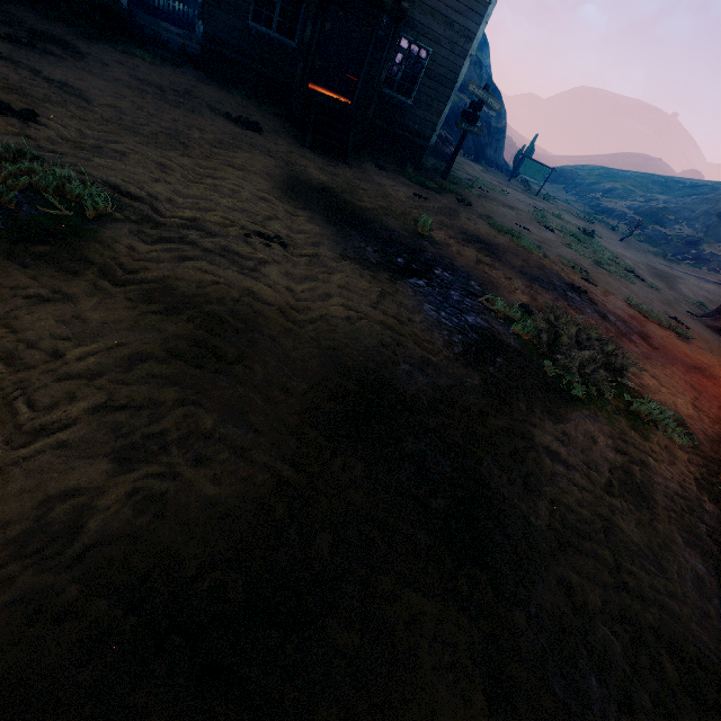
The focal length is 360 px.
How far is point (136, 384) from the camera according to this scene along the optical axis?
2199mm

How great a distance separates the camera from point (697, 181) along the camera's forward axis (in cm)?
5303

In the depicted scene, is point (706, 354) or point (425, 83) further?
point (425, 83)

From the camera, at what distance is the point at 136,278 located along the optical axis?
9.41ft

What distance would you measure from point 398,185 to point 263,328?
8.99 m

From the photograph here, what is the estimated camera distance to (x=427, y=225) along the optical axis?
288 inches

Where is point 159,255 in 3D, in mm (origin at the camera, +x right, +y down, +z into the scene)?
(-1812, -949, 3248)

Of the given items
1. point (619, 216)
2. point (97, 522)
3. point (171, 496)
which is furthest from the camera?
point (619, 216)

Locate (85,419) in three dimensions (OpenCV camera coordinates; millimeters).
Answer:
(-1499, 322, 1962)

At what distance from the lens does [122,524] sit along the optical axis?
5.49ft

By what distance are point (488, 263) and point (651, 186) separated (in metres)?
65.2

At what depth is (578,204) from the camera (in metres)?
44.3

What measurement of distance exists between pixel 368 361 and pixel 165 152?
15.6 feet

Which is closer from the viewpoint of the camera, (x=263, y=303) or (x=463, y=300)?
(x=263, y=303)

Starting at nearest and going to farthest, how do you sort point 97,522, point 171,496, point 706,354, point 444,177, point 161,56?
point 97,522, point 171,496, point 706,354, point 161,56, point 444,177

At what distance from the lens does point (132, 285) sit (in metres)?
2.78

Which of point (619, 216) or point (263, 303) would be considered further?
point (619, 216)

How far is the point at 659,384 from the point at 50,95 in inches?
415

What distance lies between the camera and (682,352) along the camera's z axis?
8.28 metres

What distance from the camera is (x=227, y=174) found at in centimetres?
562

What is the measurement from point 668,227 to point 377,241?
4532cm

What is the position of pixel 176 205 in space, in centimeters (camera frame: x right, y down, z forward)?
(-213, -179, 417)

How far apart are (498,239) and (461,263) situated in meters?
4.13
